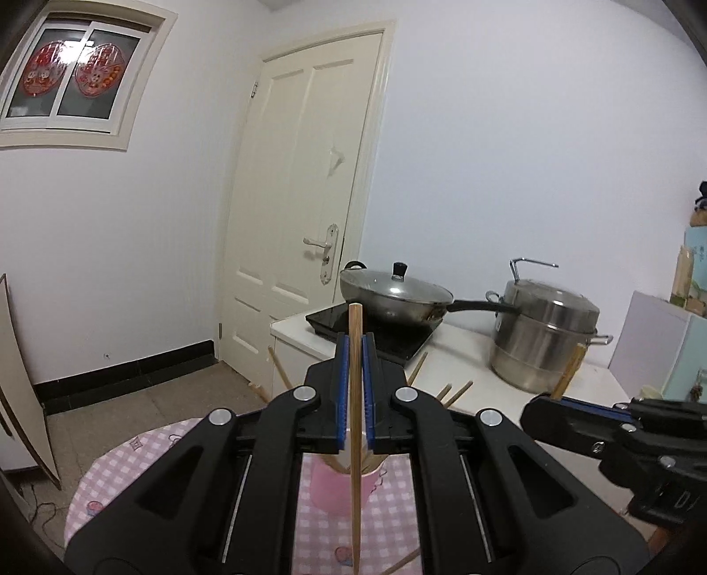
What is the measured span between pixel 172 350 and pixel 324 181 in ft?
4.549

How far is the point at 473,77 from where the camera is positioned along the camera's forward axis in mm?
783

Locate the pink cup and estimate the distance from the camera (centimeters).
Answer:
(339,486), 23.9 centimeters

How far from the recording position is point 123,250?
3.386ft

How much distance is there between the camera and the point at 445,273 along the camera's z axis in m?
0.926

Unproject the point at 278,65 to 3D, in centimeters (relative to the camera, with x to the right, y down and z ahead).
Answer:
(-46.1, -123.1, 123.8)

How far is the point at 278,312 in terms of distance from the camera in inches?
52.81

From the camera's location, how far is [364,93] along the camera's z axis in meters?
1.005

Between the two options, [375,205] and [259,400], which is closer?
[375,205]

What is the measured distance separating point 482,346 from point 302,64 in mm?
1580

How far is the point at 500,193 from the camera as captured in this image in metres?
0.806

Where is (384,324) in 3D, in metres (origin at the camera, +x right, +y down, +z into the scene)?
(0.071, 0.129, 0.677)

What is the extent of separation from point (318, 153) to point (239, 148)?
0.629m

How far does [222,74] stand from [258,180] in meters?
0.781

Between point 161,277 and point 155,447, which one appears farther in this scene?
point 161,277

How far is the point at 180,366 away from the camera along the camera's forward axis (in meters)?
1.431

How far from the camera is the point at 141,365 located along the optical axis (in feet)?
3.937

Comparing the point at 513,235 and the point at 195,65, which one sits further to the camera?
the point at 195,65
